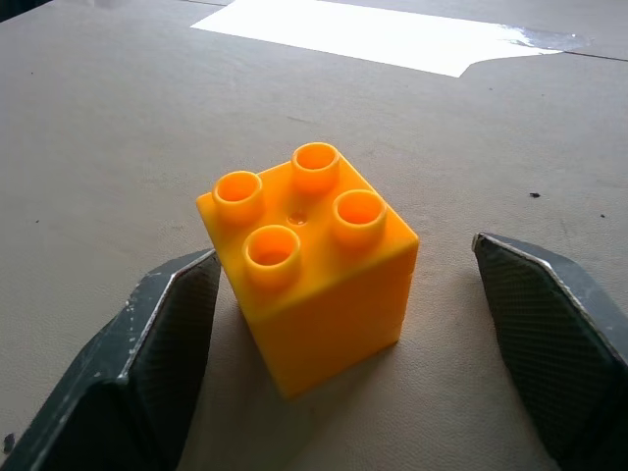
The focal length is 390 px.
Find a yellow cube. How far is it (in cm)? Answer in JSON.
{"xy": [309, 270], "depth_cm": 7.0}
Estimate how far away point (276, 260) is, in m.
0.075
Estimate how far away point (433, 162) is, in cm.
14.3
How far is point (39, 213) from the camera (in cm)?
13.4
